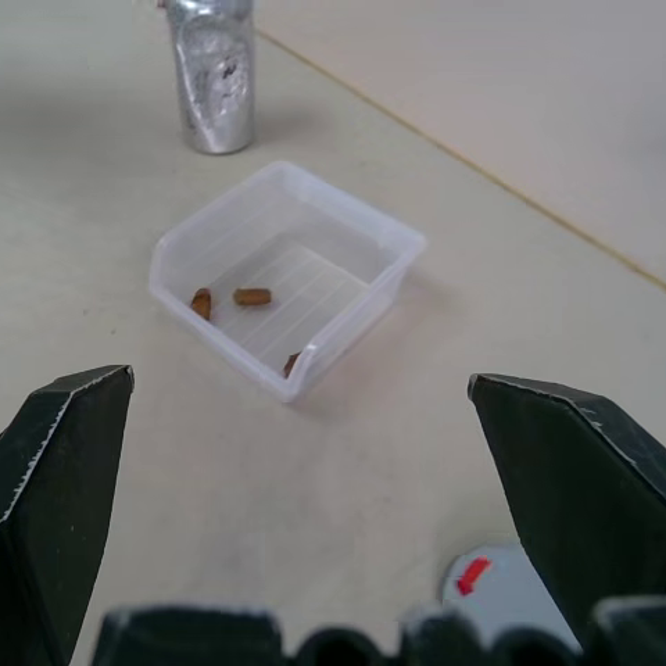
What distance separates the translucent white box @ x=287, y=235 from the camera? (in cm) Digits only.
33.2
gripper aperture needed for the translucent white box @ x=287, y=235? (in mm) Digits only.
103
